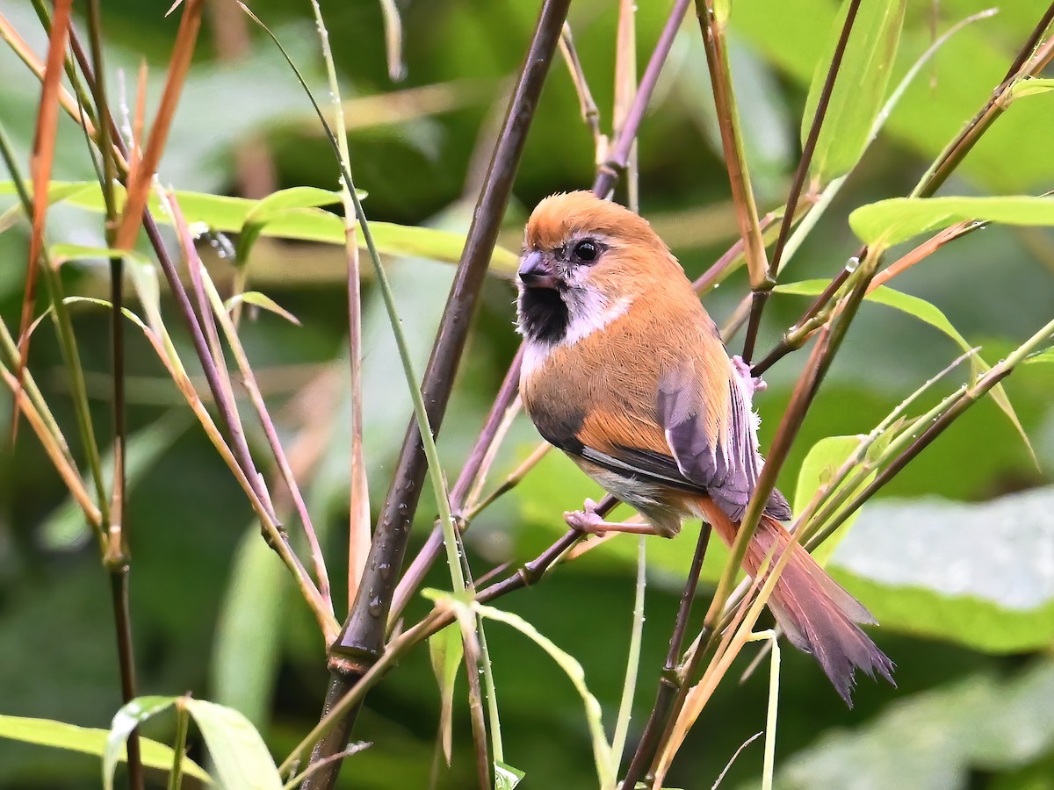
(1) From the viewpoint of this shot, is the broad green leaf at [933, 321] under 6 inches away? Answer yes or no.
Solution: no
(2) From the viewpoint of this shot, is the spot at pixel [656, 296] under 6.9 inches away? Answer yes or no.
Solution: no
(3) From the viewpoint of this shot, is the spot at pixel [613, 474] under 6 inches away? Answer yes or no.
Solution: no
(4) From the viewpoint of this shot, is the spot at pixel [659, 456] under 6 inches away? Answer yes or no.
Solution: no
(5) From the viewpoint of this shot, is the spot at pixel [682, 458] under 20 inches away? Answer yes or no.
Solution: yes
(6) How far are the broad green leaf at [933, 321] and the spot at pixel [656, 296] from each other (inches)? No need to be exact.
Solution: 5
